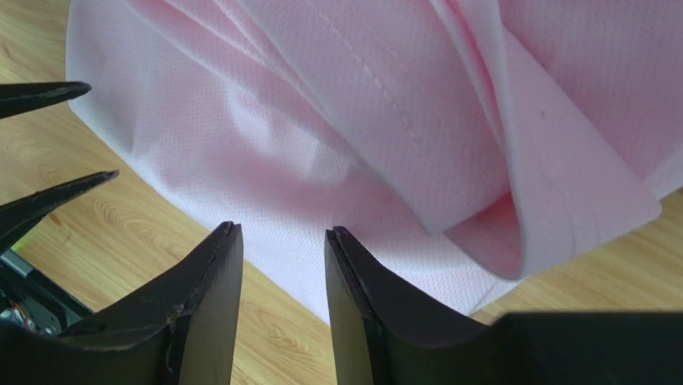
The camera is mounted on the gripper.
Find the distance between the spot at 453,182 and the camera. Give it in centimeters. 11 cm.
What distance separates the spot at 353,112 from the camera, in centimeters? 11 cm.
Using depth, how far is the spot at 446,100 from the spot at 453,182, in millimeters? 18 mm.
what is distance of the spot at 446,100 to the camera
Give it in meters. 0.11 m.
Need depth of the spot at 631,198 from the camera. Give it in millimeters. 113 mm.
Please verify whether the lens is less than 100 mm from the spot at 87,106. No.
